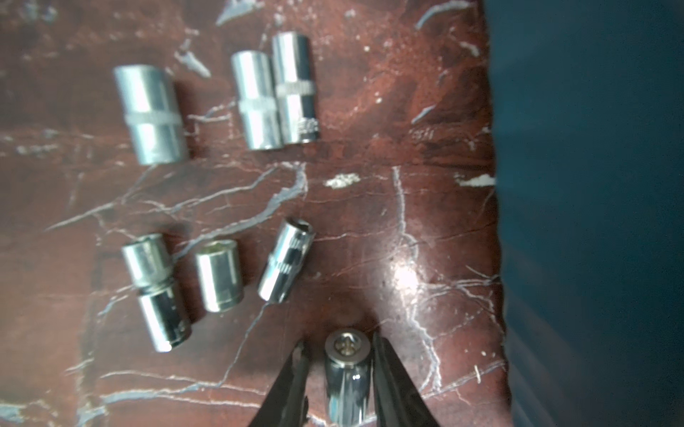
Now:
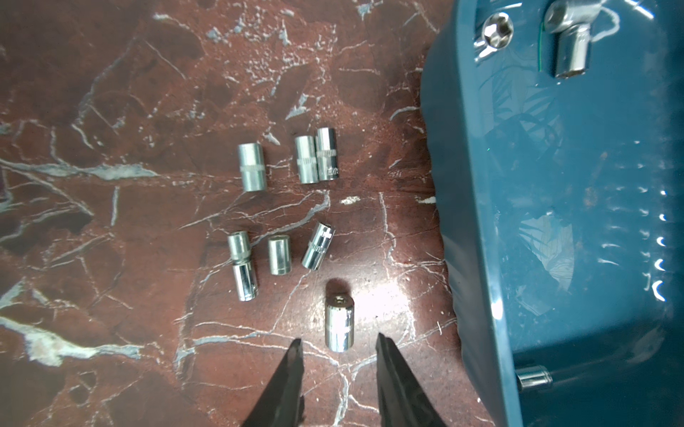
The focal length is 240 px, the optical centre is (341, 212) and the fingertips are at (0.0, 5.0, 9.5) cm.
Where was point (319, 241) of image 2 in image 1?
[286, 255]
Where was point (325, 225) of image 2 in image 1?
[295, 225]
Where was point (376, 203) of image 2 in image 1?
[388, 185]
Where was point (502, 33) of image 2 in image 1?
out of view
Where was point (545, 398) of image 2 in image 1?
out of view
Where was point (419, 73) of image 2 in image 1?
out of view
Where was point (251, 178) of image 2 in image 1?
[150, 138]
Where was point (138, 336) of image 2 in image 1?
[12, 392]
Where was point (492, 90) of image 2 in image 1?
out of view
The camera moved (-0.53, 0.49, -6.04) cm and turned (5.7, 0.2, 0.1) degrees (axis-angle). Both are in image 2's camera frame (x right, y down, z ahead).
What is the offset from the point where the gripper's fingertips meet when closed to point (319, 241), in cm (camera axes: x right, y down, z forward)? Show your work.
Same point in image 1: (286, 255)
Lens distortion: small
Without the rotation = (286, 255) rotated by (-5.7, -0.2, -0.1) degrees = (284, 280)
Disparity in y = 280 − 241 = 39 px
Pixels from centre = 280 − 212 = 68 px
Depth = (focal length × move down − pixels from centre × move ahead) ÷ disparity = (240 × 0.49 − 68 × (-6.04)) ÷ 39 = (117.6 − (-410.72)) ÷ 39 = 528.32 ÷ 39 = 13.5 cm
Right of the camera ≈ -1.3 cm
Down from the camera ≈ 1.5 cm
Offset = (right, down, depth) − fingertips = (-1.3, 1.5, 13.5) − (0.0, 5.0, 9.5) = (-1.3, -3.5, 4.0) cm
Would closing now pinch that exact spot? no
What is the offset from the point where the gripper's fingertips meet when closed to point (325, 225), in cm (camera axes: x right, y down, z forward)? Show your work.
Same point in image 1: (295, 225)
Lens distortion: small
Without the rotation = (295, 225) rotated by (-5.7, -0.2, -0.1) degrees = (294, 249)
Disparity in x = 294 − 325 = -31 px
Pixels from centre = 294 − 341 = -47 px
Depth = (focal length × move right − pixels from centre × move ahead) ÷ disparity = (240 × (-0.53) − (-47) × (-6.04)) ÷ (-31) = (-127.2 − 283.88) ÷ (-31) = -411.08 ÷ (-31) = 13.3 cm
Right of the camera = (x − centre x) × depth ÷ focal length = (325 − 341) × 13.3 ÷ 240 = -0.9 cm
Down from the camera = (y − centre y) × depth ÷ focal length = (225 − 212) × 13.3 ÷ 240 = 0.7 cm
Offset = (right, down, depth) − fingertips = (-0.9, 0.7, 13.3) − (0.0, 5.0, 9.5) = (-0.9, -4.3, 3.8) cm
Would closing now pinch that exact spot? no
